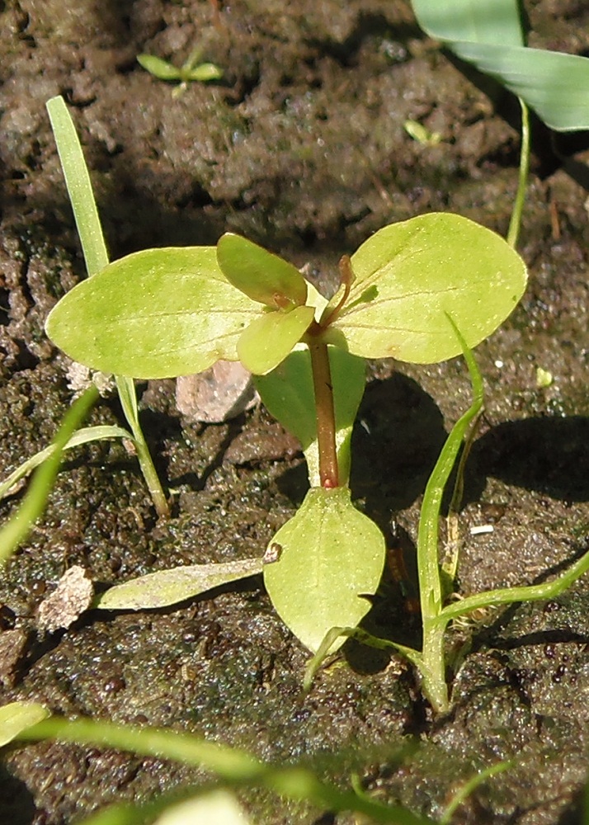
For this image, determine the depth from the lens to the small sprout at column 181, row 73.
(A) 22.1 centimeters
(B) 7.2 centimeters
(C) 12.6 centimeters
C
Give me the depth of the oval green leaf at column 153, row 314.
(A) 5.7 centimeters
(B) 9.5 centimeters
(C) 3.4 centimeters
B
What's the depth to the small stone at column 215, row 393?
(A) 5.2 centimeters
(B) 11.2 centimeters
B
